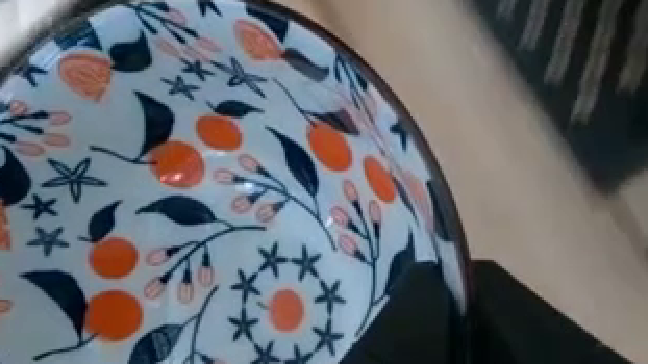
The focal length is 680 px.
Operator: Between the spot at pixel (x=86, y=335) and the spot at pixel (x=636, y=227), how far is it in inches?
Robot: 9.5 inches
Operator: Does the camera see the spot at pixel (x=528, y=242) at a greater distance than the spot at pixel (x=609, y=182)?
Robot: yes
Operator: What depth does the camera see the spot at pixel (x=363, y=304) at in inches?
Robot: 5.6 inches
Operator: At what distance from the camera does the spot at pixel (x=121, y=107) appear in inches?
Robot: 6.1 inches
